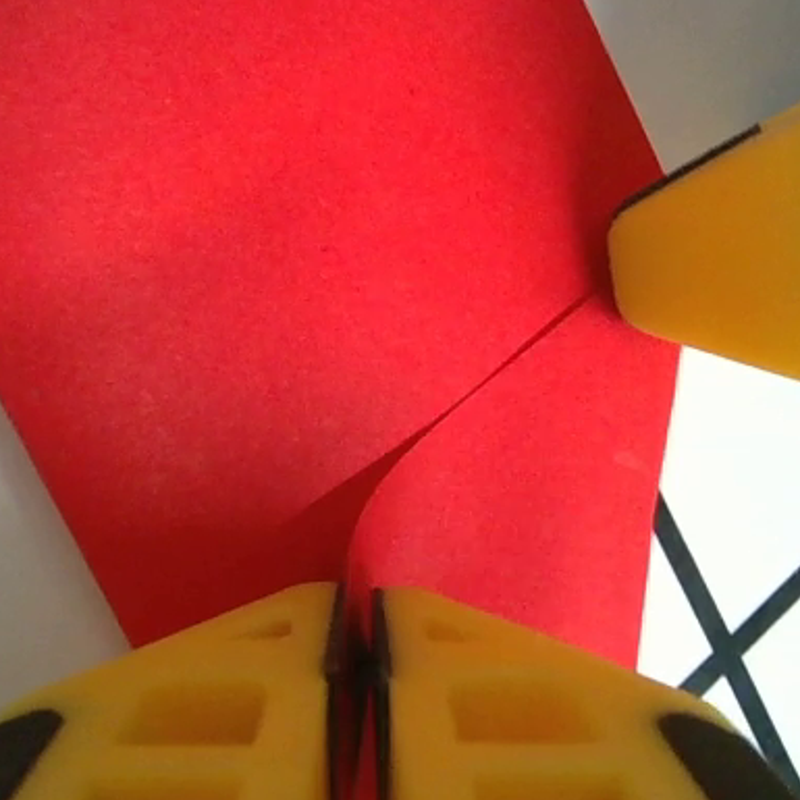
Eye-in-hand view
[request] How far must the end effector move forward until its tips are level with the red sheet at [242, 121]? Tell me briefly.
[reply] That'd be 0.027m.
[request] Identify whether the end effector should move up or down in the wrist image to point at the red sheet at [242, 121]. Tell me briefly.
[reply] The answer is up.
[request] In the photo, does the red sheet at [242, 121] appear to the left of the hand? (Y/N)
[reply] Y
